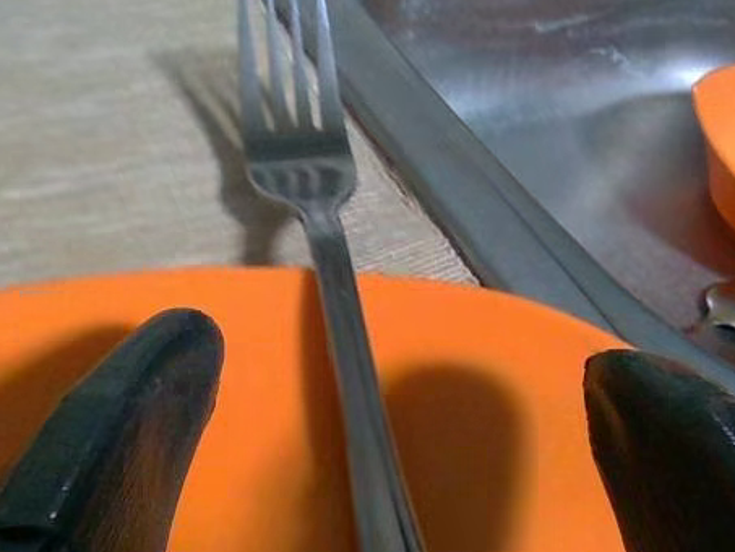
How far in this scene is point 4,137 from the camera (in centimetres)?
16.9

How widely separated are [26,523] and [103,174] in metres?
0.12

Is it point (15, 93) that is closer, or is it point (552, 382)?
point (552, 382)

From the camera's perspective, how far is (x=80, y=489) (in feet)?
0.20

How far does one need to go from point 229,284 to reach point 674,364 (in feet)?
0.27

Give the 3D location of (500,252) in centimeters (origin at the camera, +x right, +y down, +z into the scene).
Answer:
(3.3, -0.5, 16.9)

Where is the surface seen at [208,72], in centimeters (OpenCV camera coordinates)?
(-4.7, -5.9, 19.6)

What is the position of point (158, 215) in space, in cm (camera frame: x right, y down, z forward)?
(-5.0, -1.4, 15.8)

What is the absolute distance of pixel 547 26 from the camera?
48.1 cm

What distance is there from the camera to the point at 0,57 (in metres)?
0.19

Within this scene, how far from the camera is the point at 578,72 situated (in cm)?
50.9

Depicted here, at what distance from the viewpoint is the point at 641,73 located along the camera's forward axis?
52.2 centimetres

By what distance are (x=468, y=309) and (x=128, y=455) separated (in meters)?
0.08

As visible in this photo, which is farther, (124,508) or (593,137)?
(593,137)

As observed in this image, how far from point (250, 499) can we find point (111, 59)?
0.473 ft

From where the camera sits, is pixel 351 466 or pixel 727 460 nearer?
pixel 727 460

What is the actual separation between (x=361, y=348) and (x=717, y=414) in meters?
0.06

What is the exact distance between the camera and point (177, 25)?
0.21 m

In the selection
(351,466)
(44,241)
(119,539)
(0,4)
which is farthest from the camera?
(0,4)

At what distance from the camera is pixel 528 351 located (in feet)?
0.42

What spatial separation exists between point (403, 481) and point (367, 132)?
0.11 meters

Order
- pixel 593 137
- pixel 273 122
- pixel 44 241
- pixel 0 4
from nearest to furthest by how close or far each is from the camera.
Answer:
pixel 44 241 < pixel 273 122 < pixel 0 4 < pixel 593 137

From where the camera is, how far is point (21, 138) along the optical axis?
16.9cm
